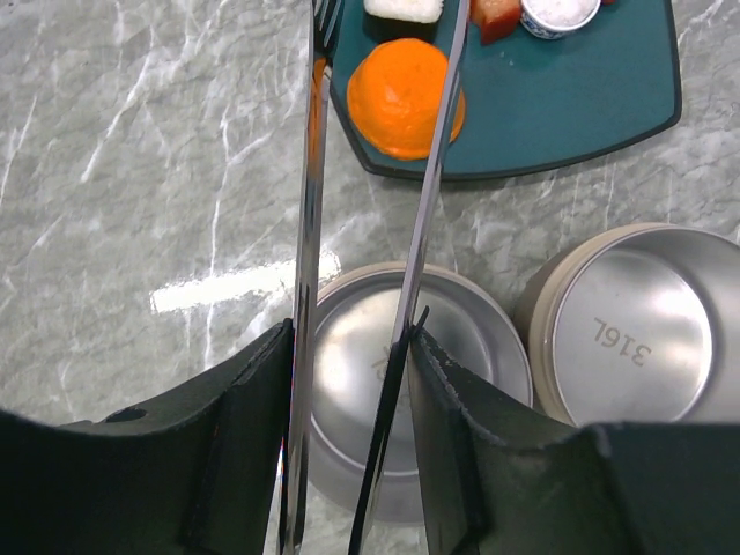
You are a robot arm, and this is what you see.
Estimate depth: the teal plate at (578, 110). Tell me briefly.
Estimated at 0.240 metres.

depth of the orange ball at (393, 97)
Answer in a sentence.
It's roughly 0.215 metres from the lens.

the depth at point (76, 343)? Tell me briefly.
Maybe 0.249 metres.

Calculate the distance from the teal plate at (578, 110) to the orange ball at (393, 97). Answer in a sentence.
It comes to 0.103 metres.

